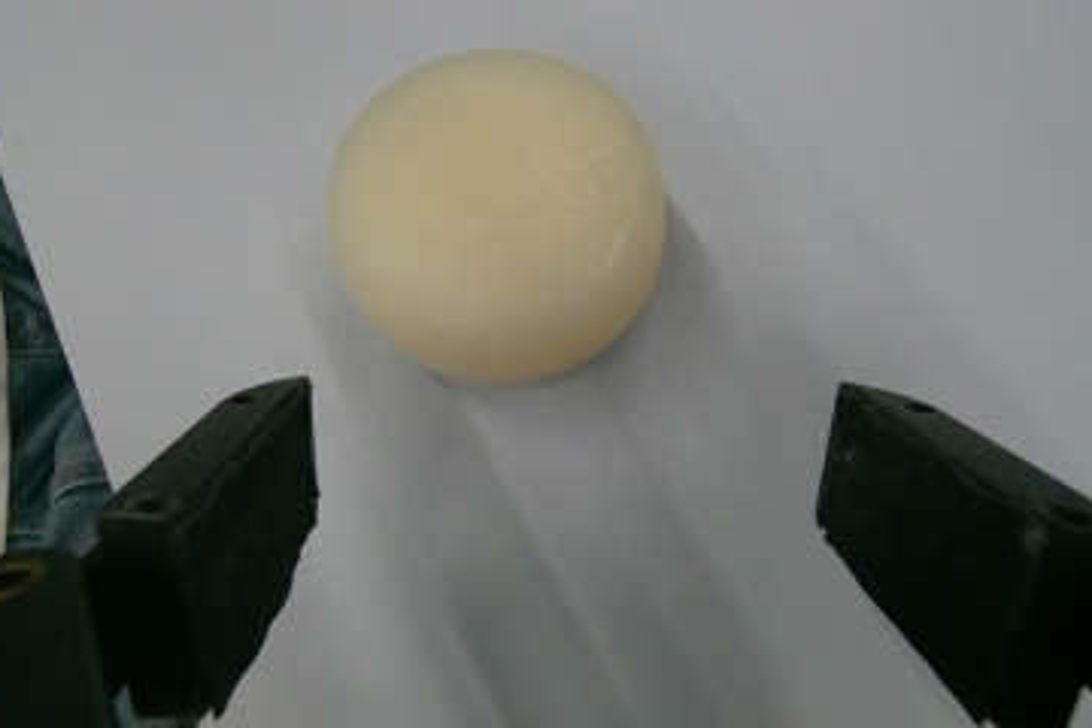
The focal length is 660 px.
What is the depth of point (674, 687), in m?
0.128
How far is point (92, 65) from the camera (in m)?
0.175
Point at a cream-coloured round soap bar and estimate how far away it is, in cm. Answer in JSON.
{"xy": [495, 189], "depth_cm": 12.0}
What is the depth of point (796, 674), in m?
0.127
